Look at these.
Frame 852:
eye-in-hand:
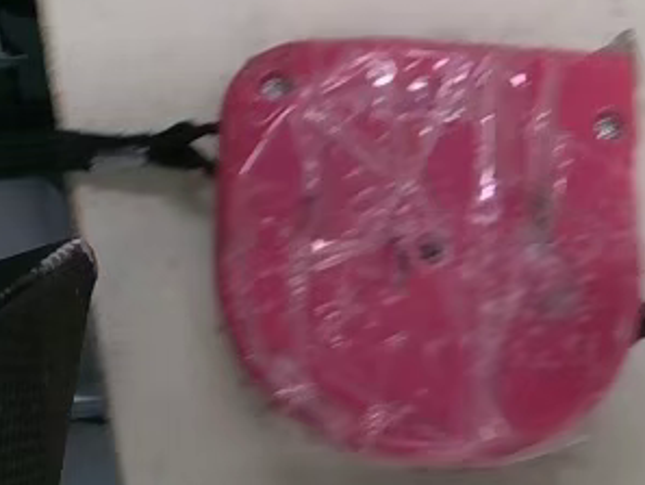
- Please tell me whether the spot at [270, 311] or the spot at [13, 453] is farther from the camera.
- the spot at [270, 311]
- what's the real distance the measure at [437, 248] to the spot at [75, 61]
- 0.060 meters
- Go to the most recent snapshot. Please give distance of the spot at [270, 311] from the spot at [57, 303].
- 0.027 meters
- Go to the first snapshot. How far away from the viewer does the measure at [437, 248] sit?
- 0.110 meters
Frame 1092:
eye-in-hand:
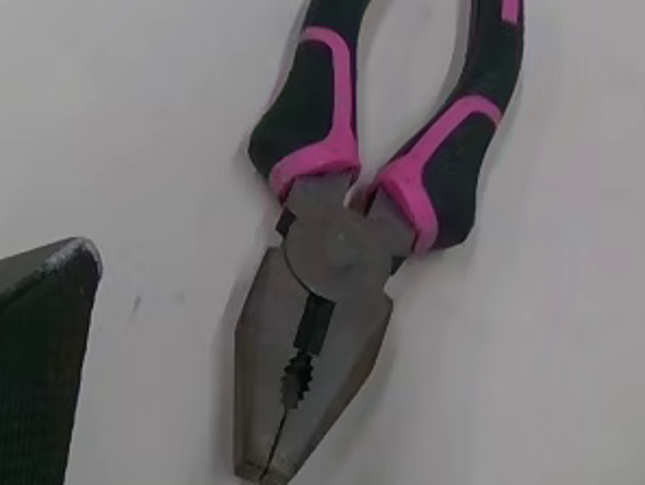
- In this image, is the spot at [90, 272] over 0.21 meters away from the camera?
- no
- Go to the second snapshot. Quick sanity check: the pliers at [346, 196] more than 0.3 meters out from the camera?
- no
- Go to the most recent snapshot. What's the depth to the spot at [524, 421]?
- 0.172 meters
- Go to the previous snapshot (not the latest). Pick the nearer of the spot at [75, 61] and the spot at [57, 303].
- the spot at [57, 303]
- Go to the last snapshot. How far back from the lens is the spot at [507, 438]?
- 0.169 meters
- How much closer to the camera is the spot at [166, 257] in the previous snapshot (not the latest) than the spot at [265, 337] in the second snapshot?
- 0.031 meters
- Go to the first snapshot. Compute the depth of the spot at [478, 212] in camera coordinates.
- 0.111 meters
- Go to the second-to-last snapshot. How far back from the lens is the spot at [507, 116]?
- 0.114 meters
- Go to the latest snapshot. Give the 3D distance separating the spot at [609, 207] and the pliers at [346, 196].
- 0.069 meters
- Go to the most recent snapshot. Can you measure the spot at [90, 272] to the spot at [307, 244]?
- 0.068 meters
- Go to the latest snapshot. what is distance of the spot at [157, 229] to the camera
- 0.174 meters
